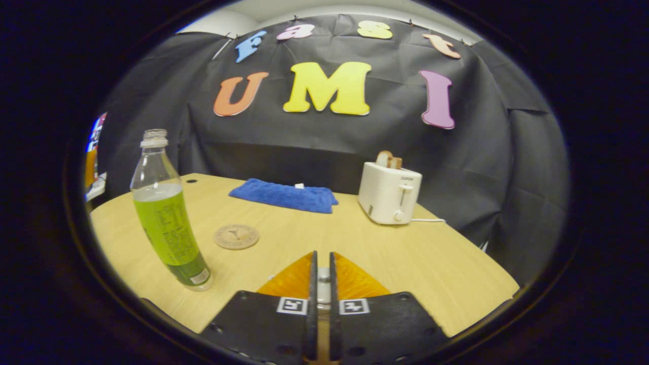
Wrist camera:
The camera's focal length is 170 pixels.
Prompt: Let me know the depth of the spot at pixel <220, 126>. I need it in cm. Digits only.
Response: 75.9

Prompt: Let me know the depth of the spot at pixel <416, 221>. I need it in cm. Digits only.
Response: 45.7

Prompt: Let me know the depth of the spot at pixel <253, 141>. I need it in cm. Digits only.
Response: 73.2

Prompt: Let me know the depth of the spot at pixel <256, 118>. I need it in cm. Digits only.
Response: 69.9

